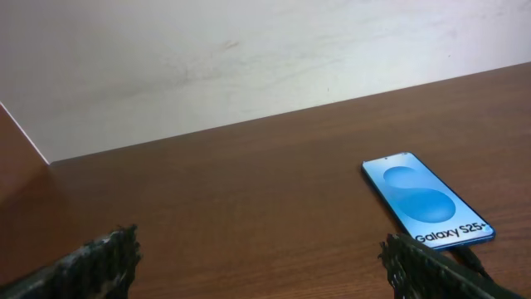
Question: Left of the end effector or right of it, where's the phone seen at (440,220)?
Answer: Should be right.

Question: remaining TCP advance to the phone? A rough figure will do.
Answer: 147 mm.

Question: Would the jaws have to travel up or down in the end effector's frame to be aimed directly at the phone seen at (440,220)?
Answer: You'd move down.

